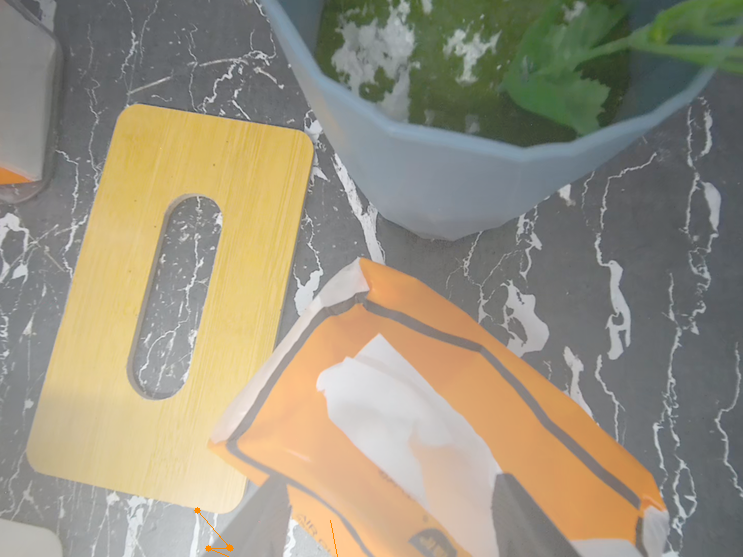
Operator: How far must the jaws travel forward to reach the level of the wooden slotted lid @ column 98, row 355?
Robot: About 9.9 centimetres.
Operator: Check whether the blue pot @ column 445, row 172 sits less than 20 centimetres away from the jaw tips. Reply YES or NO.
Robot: YES.
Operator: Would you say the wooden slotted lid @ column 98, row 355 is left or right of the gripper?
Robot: Left.
